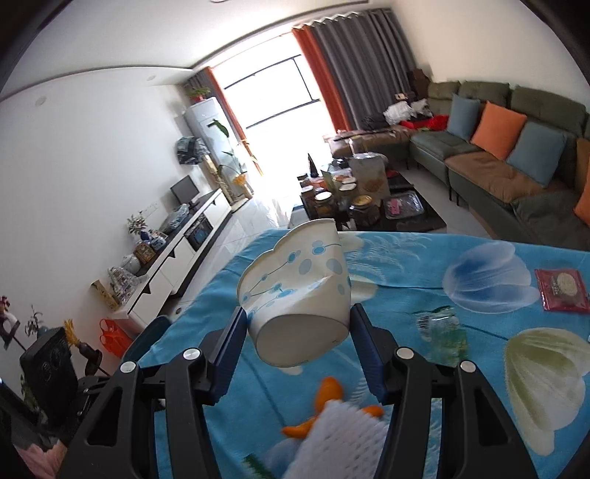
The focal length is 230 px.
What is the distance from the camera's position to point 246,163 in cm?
326.7

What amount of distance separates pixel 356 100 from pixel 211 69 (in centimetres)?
230.2

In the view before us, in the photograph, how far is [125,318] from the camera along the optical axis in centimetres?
125.7

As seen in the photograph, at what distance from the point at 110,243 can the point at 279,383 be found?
207.5 cm

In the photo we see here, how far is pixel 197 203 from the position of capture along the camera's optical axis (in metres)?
2.551

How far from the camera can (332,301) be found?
0.346 ft

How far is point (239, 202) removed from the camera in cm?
309.6

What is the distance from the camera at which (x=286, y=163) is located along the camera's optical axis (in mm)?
3698

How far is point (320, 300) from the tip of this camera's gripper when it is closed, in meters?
0.031

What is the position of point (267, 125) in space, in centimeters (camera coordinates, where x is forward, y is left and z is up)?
(349.4, 52.3, 228.7)

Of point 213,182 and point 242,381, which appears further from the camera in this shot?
point 213,182

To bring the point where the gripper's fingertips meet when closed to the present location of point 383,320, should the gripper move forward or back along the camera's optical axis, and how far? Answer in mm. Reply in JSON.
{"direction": "forward", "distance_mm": 74}

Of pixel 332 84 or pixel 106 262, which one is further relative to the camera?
pixel 332 84

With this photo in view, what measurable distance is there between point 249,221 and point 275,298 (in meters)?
2.565

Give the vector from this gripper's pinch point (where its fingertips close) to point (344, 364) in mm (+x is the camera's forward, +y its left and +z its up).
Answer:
(54, -42, -61)

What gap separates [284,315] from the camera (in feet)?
0.329

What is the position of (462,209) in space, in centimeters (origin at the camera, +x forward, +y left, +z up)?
(125.6, -115.6, 32.0)

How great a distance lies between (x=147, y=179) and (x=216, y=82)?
6.463 feet

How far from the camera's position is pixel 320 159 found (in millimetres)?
3376

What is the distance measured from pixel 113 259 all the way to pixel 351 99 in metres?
3.496

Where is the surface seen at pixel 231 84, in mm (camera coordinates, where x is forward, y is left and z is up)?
(2892, 1093, 2865)

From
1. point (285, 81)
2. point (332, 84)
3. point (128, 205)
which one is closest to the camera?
point (128, 205)

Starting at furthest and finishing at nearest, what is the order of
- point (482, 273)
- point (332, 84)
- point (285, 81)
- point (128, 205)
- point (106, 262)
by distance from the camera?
1. point (285, 81)
2. point (332, 84)
3. point (128, 205)
4. point (106, 262)
5. point (482, 273)

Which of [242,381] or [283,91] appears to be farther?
[283,91]

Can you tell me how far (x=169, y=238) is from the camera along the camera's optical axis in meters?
1.917

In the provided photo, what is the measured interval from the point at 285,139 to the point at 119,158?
2793mm

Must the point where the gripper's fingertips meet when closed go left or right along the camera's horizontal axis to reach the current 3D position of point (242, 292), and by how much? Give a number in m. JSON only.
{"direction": "left", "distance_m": 0.035}
